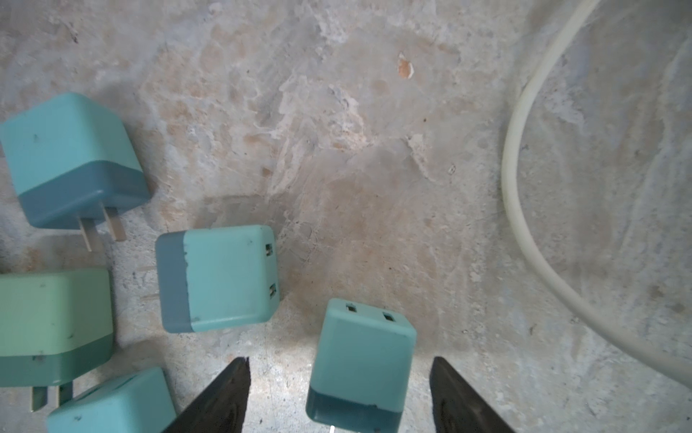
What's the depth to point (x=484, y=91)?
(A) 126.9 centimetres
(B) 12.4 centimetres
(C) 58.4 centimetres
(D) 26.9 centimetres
(B)
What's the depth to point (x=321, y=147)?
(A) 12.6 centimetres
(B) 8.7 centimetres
(A)
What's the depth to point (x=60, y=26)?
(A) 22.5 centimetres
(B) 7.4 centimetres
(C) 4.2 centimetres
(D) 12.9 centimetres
(D)
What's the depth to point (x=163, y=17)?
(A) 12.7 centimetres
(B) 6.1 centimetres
(A)
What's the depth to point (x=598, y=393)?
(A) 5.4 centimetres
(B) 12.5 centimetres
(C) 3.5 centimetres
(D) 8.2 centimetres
(B)
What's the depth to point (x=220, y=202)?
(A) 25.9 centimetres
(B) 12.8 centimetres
(B)
